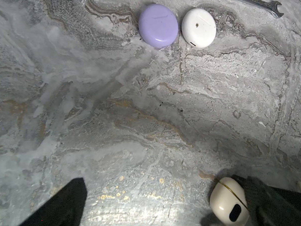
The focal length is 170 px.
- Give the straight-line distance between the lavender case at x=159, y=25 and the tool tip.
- 16.3 cm
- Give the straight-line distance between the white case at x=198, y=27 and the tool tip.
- 18.3 cm
